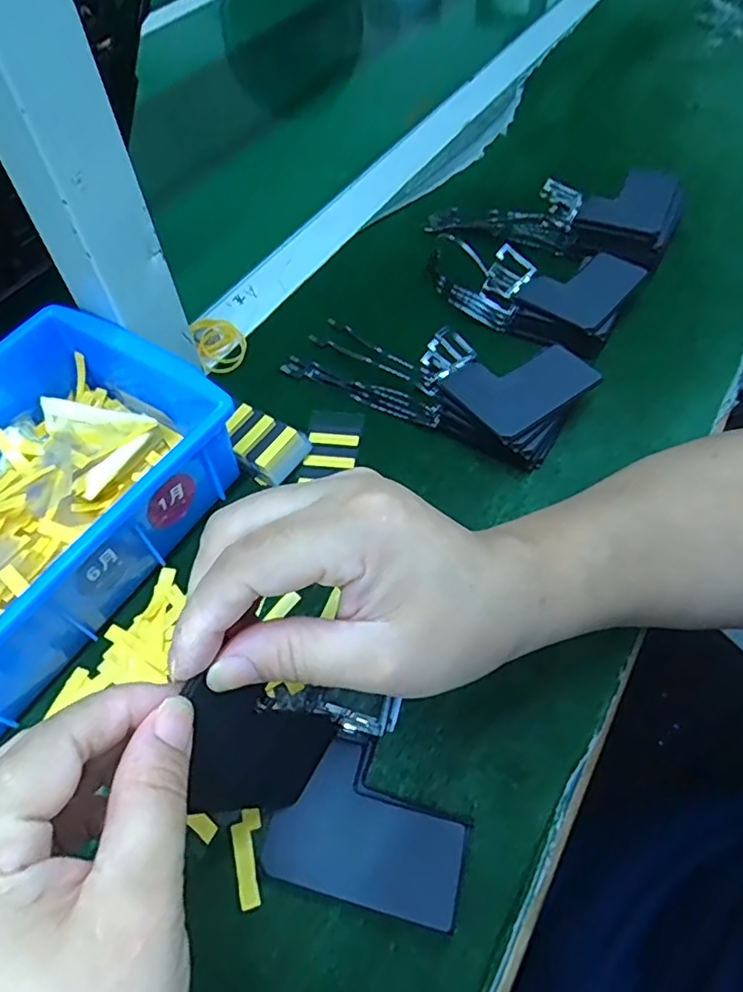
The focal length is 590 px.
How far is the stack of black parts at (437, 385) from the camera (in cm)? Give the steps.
Opposite edges: (328, 319), (571, 414)
Actual size ≈ 16.1 cm
Size in pixels = √((571 - 328)² + (414 - 319)²) = 261 px
Distance from the camera = focal length × actual size / size in pixels = 590 × 16.1 / 261 = 36.4 cm
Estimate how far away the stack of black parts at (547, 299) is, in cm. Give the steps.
Opposite edges: (432, 256), (620, 314)
Actual size ≈ 13.3 cm
Size in pixels = √((620 - 432)² + (314 - 256)²) = 197 px
Distance from the camera = focal length × actual size / size in pixels = 590 × 13.3 / 197 = 39.8 cm
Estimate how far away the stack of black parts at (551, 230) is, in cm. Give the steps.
Opposite edges: (427, 218), (664, 253)
Actual size ≈ 17.8 cm
Size in pixels = √((664 - 427)² + (253 - 218)²) = 240 px
Distance from the camera = focal length × actual size / size in pixels = 590 × 17.8 / 240 = 43.8 cm
